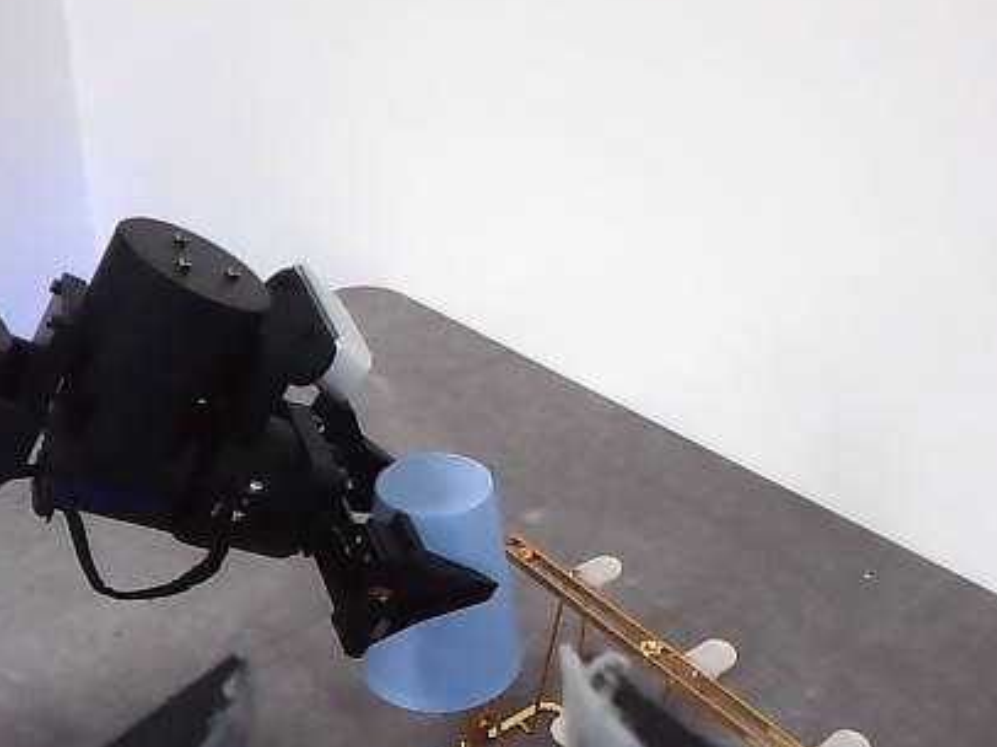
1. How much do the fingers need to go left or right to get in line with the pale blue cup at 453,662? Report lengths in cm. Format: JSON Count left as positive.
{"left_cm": -1.3}
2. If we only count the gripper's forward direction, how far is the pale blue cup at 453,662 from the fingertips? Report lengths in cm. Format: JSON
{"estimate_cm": 31.7}
